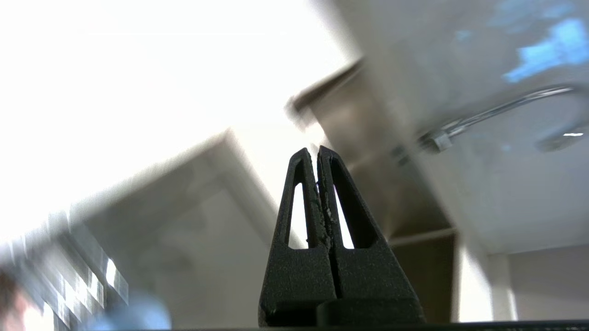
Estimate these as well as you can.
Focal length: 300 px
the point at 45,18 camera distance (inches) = 9.0
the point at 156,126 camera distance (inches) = 10.4
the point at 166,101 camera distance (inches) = 10.9
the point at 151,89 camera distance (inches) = 10.7
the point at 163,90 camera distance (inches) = 11.0
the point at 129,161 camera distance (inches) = 9.4
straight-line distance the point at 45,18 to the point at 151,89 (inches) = 3.4
